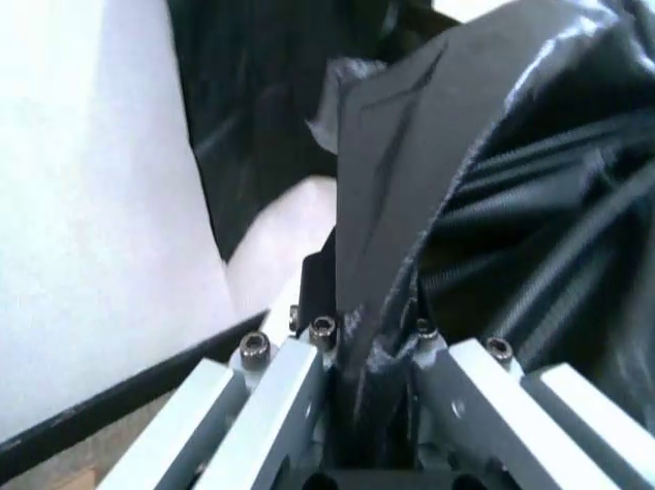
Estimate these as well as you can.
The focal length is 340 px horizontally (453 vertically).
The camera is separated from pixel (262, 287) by 529 millimetres.
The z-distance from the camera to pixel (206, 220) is 430 millimetres.
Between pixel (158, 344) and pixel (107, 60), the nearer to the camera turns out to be pixel (107, 60).
